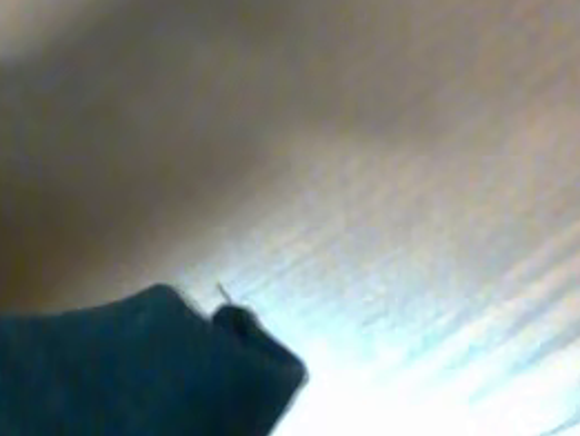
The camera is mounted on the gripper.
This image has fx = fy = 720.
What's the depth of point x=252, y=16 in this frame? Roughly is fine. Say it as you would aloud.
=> one hundred seventy-seven millimetres
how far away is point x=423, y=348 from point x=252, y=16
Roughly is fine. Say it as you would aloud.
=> ninety-one millimetres
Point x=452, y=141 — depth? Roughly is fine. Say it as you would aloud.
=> one hundred seventy-nine millimetres
